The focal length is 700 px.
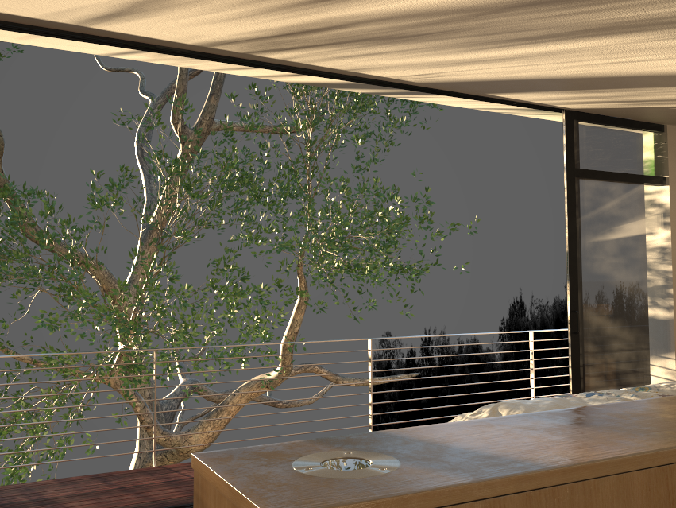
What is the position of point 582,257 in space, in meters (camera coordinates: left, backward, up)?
(-1.81, -5.14, -0.02)

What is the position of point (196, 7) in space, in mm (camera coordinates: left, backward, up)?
(577, -2868, 1008)

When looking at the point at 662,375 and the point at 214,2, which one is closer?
the point at 214,2

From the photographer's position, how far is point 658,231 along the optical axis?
5.52 meters

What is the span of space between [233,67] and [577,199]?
2.66 metres

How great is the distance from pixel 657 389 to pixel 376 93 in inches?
109

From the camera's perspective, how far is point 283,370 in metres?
11.2

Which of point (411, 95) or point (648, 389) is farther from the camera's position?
point (411, 95)

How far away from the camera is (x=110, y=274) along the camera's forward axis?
12.4 m

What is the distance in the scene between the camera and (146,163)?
1415 centimetres

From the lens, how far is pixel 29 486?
4.27m

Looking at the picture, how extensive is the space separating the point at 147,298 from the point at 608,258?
5317 mm

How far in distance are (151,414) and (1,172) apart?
4.34 meters

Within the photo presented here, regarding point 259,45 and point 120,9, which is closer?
point 120,9

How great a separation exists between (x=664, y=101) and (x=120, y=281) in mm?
5018

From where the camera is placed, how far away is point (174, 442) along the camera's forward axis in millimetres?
11344

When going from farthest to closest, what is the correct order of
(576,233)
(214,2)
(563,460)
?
(576,233) → (214,2) → (563,460)

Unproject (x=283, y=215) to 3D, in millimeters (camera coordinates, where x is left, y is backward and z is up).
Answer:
(703, -9045, 502)

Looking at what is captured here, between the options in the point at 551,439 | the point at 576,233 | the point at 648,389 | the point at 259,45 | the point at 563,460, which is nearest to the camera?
the point at 563,460

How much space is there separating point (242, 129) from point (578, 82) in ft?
31.2

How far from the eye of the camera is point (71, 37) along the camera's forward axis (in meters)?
3.67

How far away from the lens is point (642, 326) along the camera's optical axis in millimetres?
5385

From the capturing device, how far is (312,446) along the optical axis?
102 centimetres
